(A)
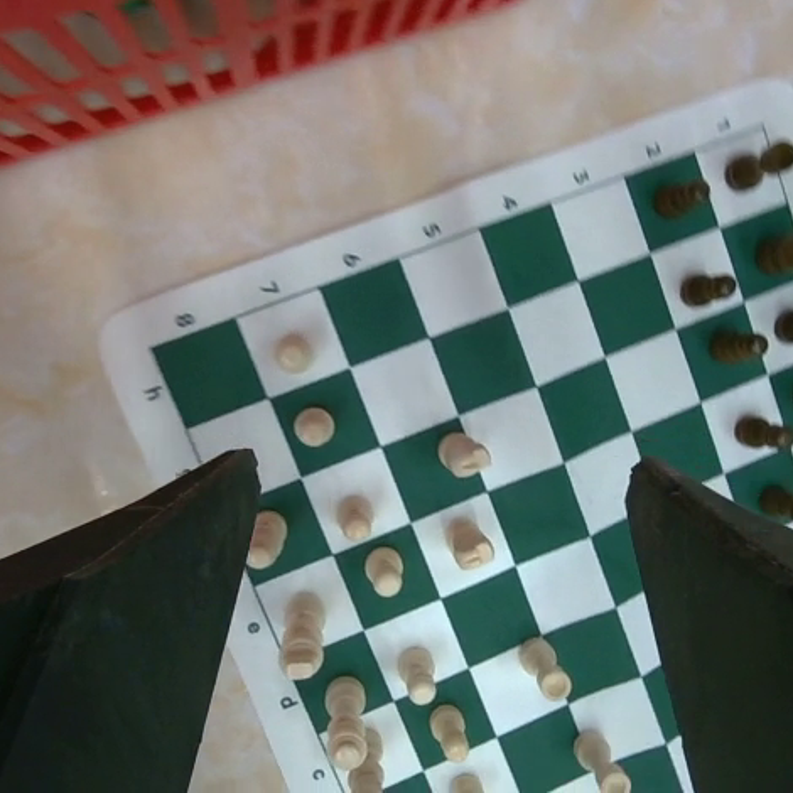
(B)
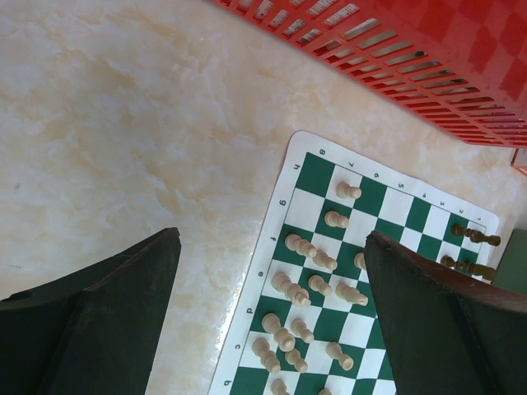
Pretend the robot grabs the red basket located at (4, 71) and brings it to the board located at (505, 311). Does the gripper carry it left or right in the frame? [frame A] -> right
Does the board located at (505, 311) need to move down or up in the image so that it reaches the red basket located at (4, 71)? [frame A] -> up
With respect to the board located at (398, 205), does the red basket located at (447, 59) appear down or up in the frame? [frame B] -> up
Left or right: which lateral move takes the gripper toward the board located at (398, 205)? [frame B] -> right
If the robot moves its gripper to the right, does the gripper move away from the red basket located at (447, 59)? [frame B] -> No
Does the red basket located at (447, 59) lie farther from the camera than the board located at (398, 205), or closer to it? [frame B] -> closer
